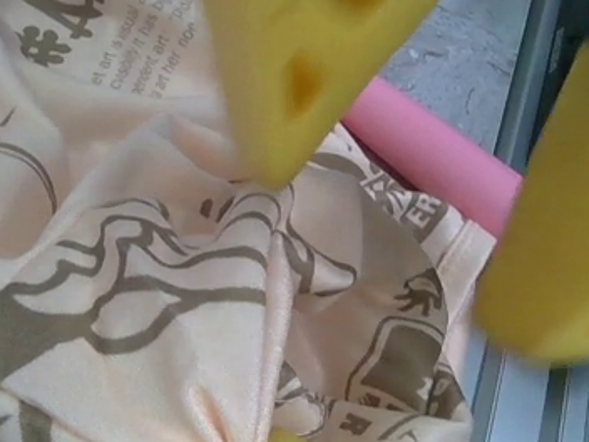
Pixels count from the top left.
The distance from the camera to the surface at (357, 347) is 4.4 in.
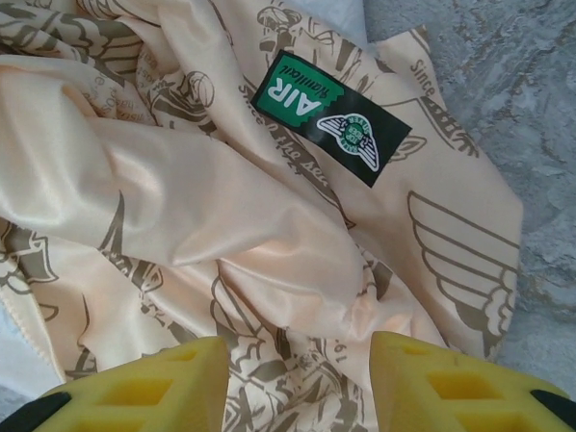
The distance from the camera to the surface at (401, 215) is 6.8 in.
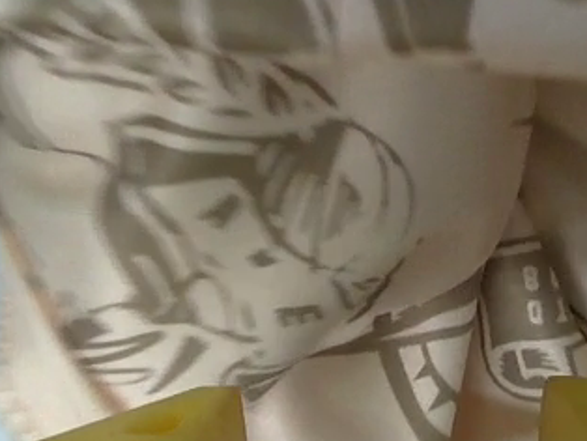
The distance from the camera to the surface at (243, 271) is 3.9 in.
